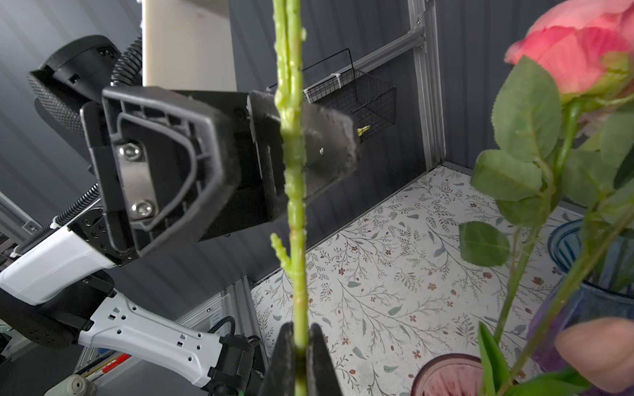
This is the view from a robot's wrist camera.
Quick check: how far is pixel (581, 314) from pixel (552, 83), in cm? 27.0 cm
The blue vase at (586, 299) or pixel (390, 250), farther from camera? pixel (390, 250)
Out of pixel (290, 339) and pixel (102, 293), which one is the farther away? pixel (102, 293)
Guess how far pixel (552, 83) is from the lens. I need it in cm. 16.6 cm
